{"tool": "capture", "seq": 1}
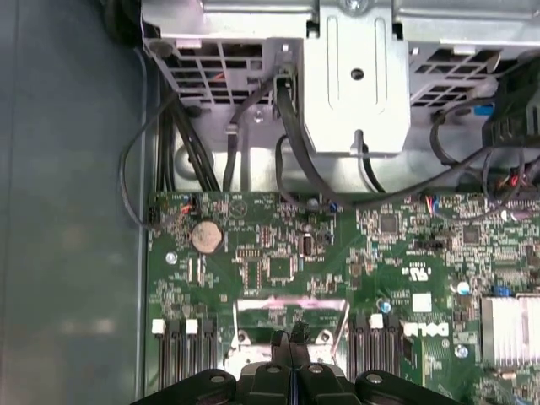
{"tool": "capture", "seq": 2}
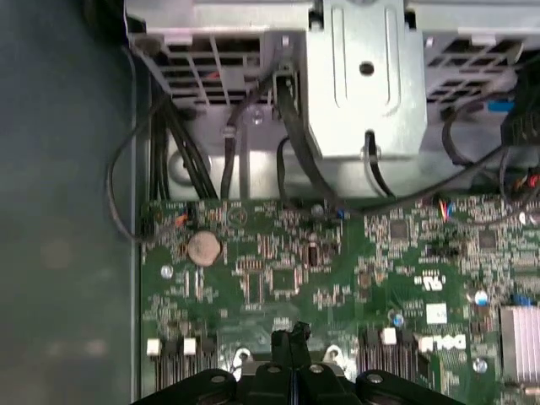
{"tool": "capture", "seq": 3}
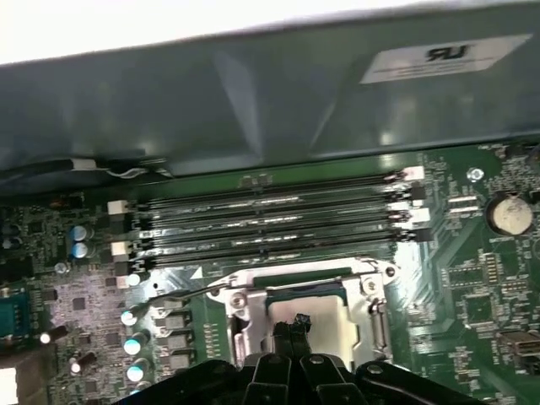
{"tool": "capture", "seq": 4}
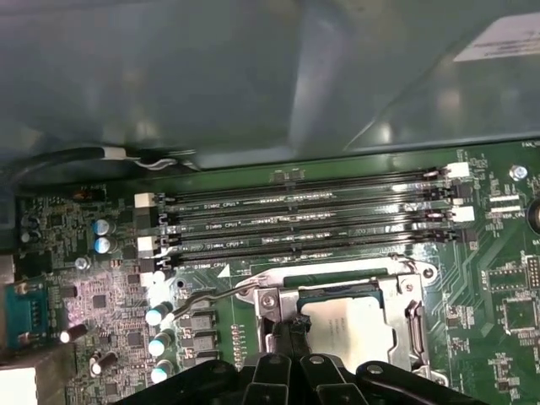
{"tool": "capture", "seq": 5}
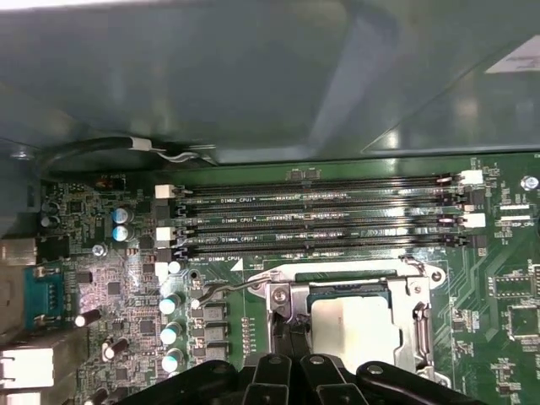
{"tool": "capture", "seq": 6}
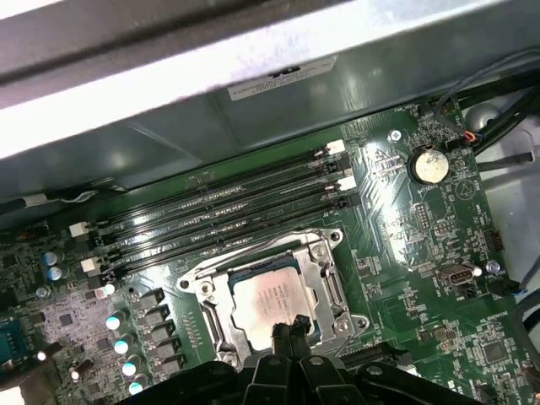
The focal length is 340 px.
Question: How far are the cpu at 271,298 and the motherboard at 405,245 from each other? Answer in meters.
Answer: 0.087

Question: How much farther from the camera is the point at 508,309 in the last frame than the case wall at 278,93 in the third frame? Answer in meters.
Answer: 0.123

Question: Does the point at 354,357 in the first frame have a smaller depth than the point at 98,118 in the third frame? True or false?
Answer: False.

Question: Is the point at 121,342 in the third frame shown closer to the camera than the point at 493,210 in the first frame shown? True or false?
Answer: True.

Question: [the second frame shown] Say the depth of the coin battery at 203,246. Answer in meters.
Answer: 0.204

